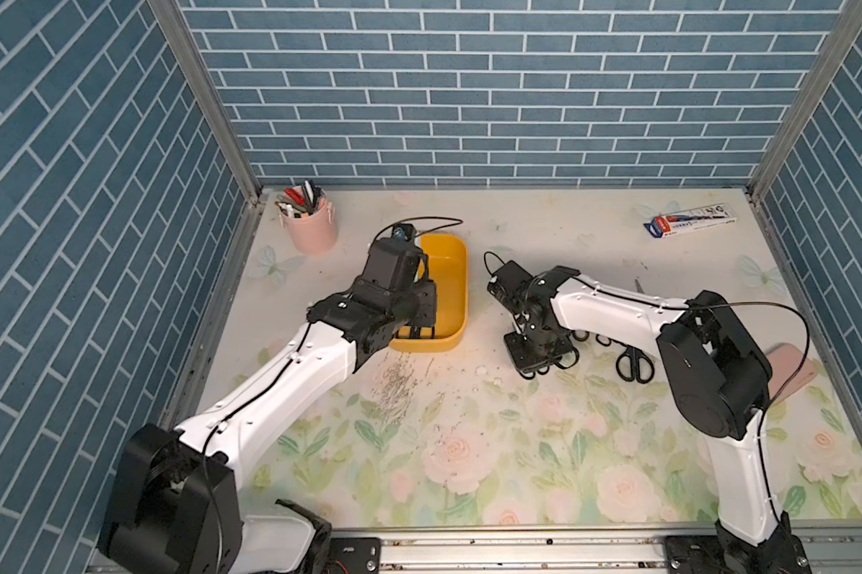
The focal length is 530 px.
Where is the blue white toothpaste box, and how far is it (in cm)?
(697, 218), 116.8 cm
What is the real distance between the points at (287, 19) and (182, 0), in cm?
17.5
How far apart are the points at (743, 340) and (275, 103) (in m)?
0.959
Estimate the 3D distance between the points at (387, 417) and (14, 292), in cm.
53.2
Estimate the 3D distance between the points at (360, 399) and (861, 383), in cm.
88.3
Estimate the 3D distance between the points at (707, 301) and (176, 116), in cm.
94.6
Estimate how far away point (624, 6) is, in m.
0.935
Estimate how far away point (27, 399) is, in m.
0.650
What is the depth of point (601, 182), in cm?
127.0
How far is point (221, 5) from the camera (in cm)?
93.3
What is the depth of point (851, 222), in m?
0.964
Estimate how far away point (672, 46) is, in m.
0.997
